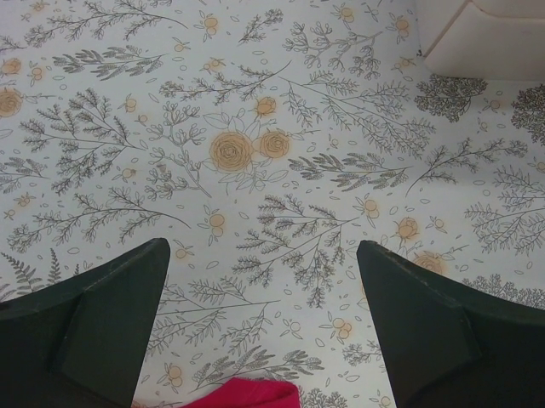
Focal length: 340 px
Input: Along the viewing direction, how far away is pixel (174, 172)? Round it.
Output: 31 centimetres
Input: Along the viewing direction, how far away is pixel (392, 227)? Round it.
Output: 30 centimetres
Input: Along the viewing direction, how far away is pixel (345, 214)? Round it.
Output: 30 centimetres
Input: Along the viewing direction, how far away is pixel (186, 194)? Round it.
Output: 30 centimetres
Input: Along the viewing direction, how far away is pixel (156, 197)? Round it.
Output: 30 centimetres
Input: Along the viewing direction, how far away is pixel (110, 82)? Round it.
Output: 32 centimetres
